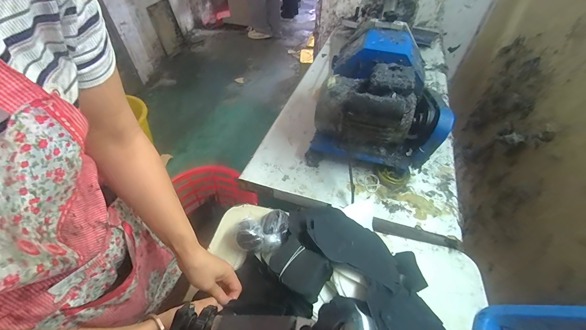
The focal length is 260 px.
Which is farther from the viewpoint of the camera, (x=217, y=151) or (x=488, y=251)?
(x=217, y=151)

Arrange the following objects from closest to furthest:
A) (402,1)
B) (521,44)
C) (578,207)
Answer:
(578,207) < (521,44) < (402,1)

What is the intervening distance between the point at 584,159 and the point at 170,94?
2.390m

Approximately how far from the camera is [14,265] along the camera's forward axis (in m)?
0.179

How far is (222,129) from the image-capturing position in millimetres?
1891

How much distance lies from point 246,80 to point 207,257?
203.8cm

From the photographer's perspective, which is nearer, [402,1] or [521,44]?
[521,44]

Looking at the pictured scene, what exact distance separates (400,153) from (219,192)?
0.961 meters

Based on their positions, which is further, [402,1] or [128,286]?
[402,1]

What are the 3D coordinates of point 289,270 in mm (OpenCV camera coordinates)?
(-7, 183, 448)

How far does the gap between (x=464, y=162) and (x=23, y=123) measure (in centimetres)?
124.2

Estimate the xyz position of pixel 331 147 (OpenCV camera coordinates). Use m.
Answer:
(0.092, -0.042, 0.627)

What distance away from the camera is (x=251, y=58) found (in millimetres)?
2386

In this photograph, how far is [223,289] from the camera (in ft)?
1.410

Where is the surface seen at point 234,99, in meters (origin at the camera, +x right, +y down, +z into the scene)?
(-0.468, -0.523, 2.071)

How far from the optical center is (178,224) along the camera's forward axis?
16.09 inches

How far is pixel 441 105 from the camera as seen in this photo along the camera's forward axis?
0.564 metres

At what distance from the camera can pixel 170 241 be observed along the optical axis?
402 millimetres

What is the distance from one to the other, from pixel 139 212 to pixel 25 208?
0.188m

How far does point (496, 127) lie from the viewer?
2.909 ft

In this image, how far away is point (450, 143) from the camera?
705 mm

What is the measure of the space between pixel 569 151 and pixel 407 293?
50.0 centimetres

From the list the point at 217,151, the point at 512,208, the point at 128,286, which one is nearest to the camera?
the point at 128,286
